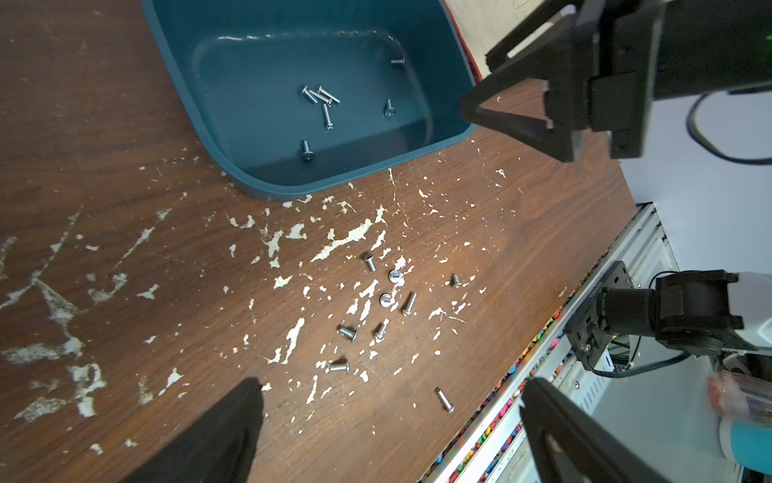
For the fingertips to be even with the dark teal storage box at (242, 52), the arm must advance 8.3 inches.
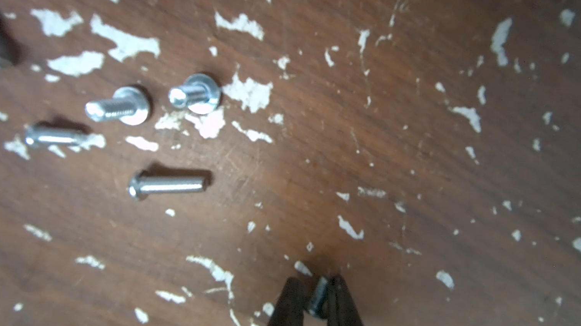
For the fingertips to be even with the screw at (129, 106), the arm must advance 0.6 inches.
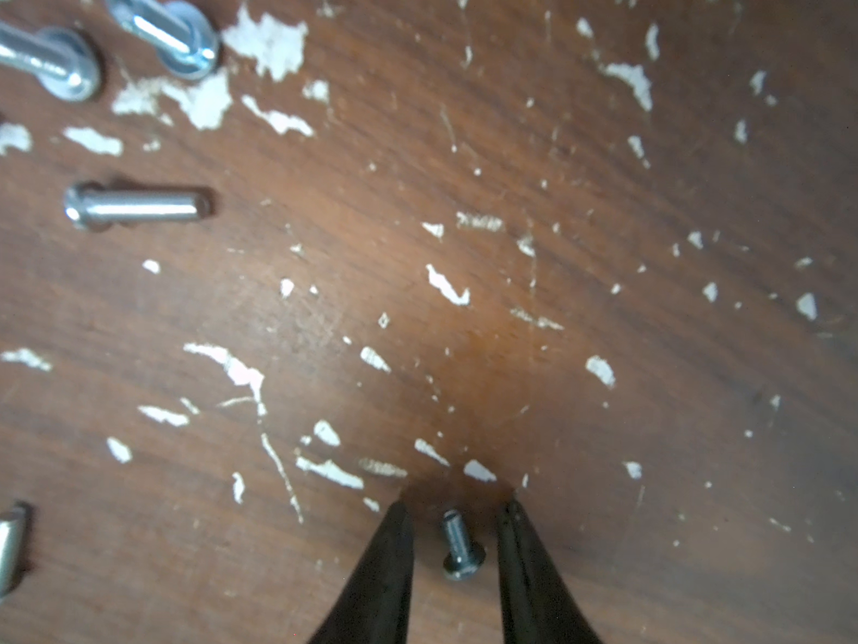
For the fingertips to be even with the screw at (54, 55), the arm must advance 0.7 inches.
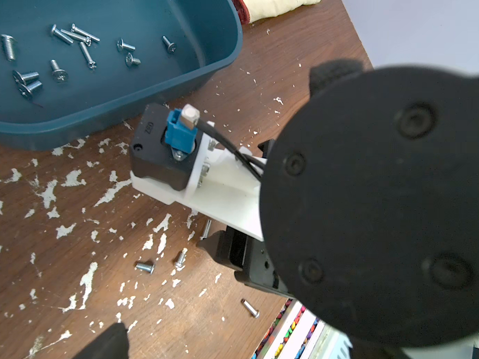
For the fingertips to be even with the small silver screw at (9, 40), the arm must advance 6.2 inches.
